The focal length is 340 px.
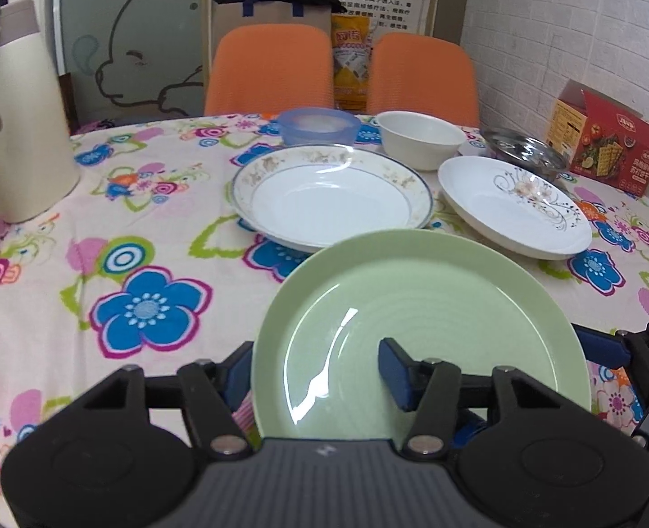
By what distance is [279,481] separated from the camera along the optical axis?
0.050 meters

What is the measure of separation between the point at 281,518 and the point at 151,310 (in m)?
0.200

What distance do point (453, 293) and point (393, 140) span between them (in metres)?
0.239

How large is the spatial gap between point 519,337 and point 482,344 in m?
0.024

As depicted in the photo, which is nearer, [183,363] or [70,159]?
[183,363]

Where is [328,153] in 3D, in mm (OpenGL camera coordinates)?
(4, 119, -348)

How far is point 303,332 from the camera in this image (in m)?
0.156

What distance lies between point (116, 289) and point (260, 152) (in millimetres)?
251

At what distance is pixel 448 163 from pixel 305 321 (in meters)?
0.268

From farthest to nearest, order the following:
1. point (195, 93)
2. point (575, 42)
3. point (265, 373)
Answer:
point (195, 93)
point (575, 42)
point (265, 373)

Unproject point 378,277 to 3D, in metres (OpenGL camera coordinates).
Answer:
(0.029, -0.007, -0.180)

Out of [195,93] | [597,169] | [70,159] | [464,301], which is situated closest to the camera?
[464,301]

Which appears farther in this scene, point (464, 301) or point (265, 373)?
point (464, 301)

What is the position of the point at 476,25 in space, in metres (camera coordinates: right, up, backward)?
(0.615, 0.976, -1.009)

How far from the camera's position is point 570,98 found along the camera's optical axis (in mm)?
457

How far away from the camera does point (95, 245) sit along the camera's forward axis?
0.827 ft

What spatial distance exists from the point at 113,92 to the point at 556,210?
1725 mm

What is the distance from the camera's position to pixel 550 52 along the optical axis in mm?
666

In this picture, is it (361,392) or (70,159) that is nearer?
(361,392)

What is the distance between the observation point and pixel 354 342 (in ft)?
0.517

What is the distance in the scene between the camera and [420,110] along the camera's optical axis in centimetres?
91.1

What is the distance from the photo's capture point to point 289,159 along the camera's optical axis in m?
0.336

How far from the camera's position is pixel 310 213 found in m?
0.297
